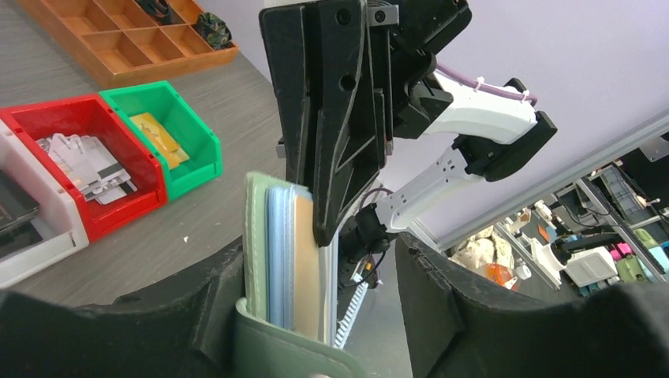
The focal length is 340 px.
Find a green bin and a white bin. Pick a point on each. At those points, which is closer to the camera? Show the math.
Green bin: pixel (154, 98), depth ≈ 57.4 cm
White bin: pixel (57, 222), depth ≈ 41.2 cm
Compare the depths: 41.2 < 57.4
Closer to the camera: white bin
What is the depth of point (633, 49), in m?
0.653
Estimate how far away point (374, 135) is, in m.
0.201
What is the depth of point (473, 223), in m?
0.946
